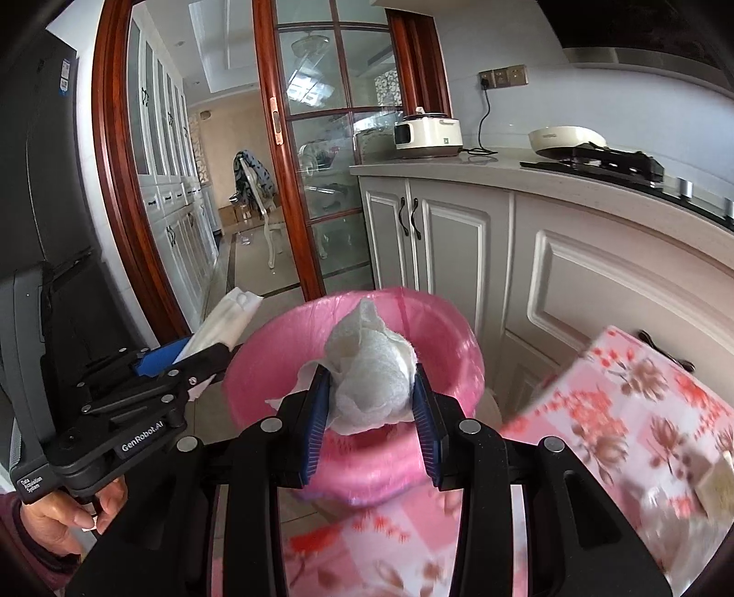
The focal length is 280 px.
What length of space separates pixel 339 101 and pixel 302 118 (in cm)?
20.1

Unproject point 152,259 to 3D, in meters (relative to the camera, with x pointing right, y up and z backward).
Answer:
(-0.937, 0.188, -0.945)

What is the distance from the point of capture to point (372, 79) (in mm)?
1062

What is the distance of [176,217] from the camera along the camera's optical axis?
159.4cm

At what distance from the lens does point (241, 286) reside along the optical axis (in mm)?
2211

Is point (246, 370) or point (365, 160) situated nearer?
point (246, 370)

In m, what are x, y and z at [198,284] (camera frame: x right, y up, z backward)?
(-1.300, 0.148, -1.873)

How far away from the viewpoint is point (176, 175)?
1.734 m

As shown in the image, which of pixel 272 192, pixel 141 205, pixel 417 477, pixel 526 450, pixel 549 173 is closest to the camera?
pixel 526 450

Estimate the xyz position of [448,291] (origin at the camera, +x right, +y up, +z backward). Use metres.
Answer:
(0.229, 0.034, -0.797)

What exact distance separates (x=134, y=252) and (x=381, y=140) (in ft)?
4.081

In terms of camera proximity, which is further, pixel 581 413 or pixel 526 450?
pixel 581 413

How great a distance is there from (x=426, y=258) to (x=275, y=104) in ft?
2.910

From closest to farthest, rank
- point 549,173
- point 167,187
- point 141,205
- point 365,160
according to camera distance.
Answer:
1. point 549,173
2. point 141,205
3. point 365,160
4. point 167,187

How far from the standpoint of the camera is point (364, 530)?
17.4 centimetres

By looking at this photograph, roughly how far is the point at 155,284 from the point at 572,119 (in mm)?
1762

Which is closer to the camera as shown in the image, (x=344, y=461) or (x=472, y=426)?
(x=472, y=426)

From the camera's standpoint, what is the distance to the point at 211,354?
0.163 meters

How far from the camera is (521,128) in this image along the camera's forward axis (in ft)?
2.774

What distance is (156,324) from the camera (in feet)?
3.263

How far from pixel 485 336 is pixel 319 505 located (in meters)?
0.612

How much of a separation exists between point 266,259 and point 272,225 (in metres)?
0.551

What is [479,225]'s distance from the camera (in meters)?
0.587
